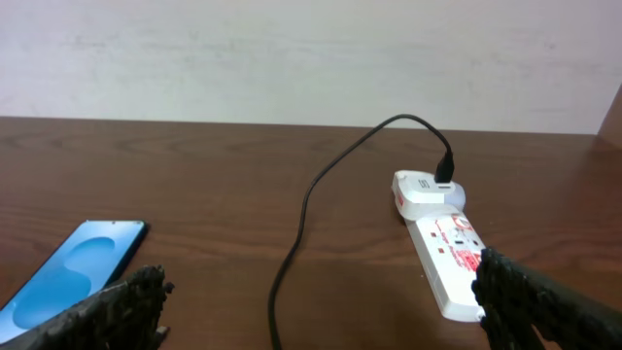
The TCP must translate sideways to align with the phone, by 21.2 centimeters left.
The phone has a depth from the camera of 29.9 centimeters.
